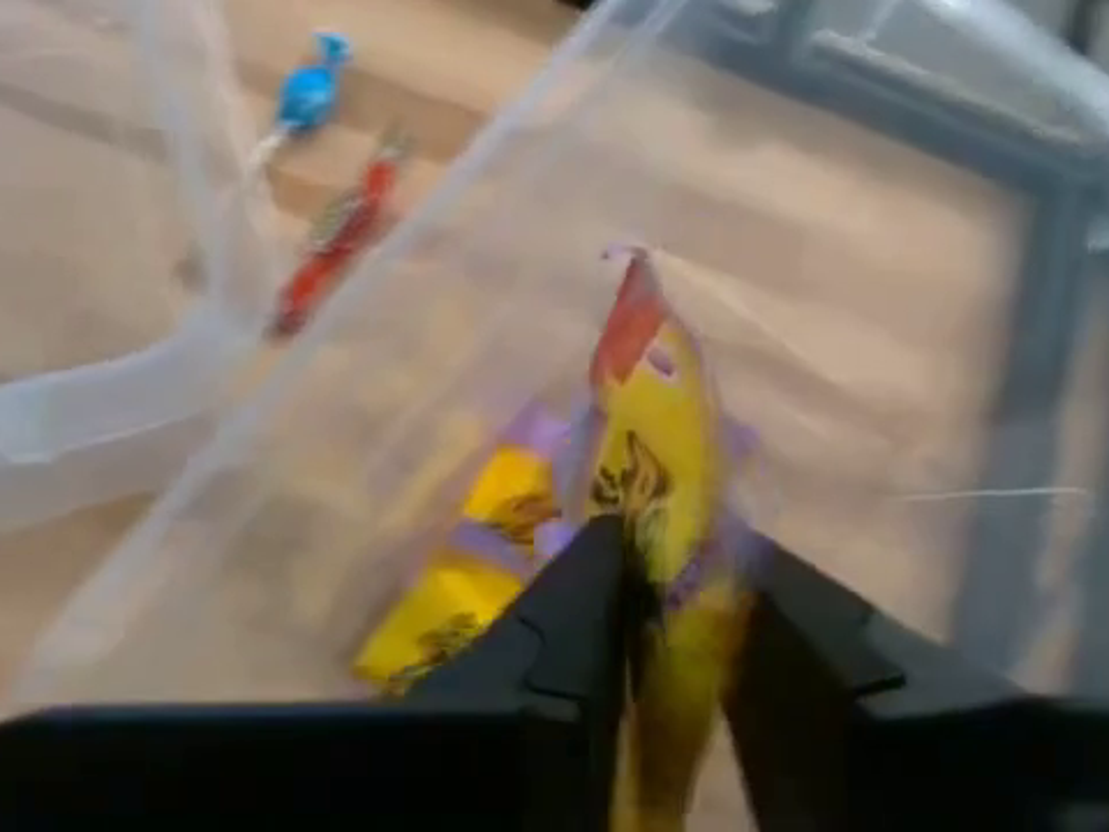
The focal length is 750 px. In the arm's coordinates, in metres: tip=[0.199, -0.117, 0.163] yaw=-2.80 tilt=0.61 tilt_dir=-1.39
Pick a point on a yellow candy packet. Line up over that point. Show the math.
Yellow candy packet: pixel (645, 472)
Spot straight below the gripper: (676, 543)
Error right in the image: about -0.006 m
Error up in the image: about 0.008 m
Image right, in the arm's axes = (cos(yaw), sin(yaw)) = (cos(-2.80), sin(-2.80)) = (-0.942, -0.335)
Image up, in the arm's axes = (-sin(yaw), cos(yaw)) = (0.335, -0.942)
Move = error right * image right + error up * image up = -0.006 * (-0.942, -0.335) + 0.008 * (0.335, -0.942) = (0.008, -0.006) m
New position = tip + move = (0.199, -0.117) + (0.008, -0.006) = (0.207, -0.123) m
Distance to move = sqrt(0.008^2 + (-0.006)^2) = 0.010 m
Lined up already (within 0.02 m)? 0.010 < 0.02, so yes
